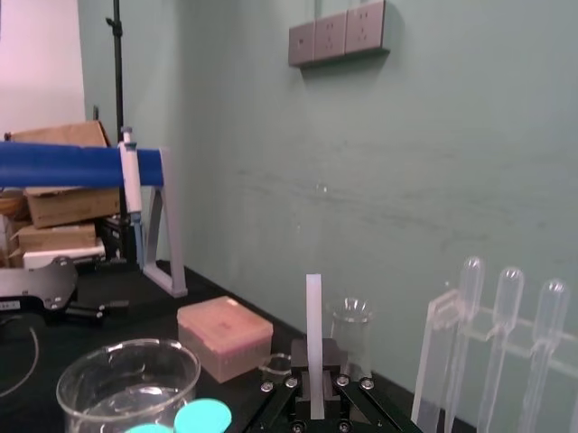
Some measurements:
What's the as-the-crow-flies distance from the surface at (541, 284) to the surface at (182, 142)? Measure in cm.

About 123.2 centimeters.

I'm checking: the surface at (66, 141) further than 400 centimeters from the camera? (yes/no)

no

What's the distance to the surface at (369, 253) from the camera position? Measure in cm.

About 79.1 centimeters.

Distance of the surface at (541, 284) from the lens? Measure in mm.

That's 555 millimeters.

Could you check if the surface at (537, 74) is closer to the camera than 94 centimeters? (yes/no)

yes

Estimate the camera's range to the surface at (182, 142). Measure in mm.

Roughly 1380 millimeters.

